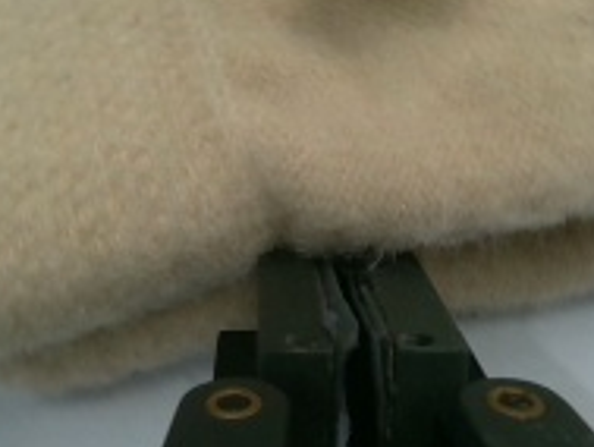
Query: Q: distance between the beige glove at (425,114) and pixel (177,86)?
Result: around 3.9cm
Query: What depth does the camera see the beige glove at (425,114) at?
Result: around 9.5cm
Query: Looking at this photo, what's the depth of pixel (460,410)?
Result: around 7.0cm
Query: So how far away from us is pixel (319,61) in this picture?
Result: around 9.9cm
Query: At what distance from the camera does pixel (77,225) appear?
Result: around 8.7cm
